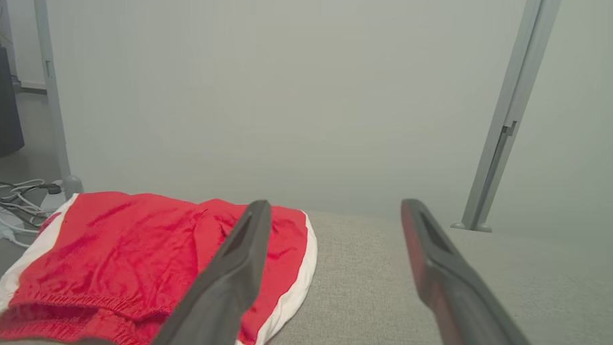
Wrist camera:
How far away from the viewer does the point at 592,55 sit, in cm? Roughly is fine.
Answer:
Approximately 62 cm
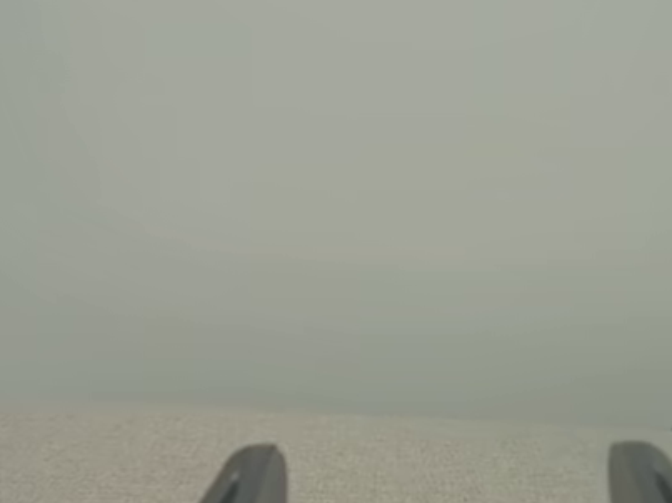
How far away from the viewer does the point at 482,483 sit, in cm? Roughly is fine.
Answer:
Approximately 38 cm
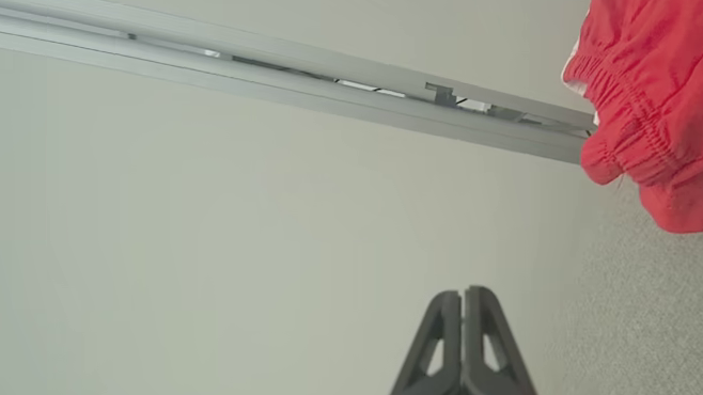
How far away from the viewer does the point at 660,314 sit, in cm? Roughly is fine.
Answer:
Approximately 23 cm
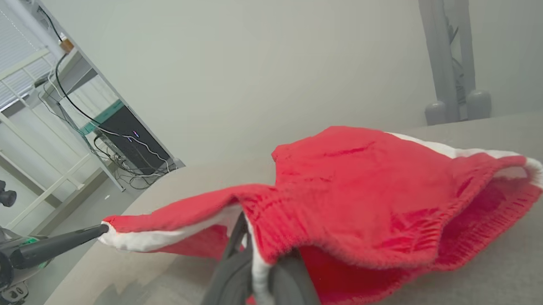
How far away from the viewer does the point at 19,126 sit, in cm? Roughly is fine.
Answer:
Approximately 203 cm
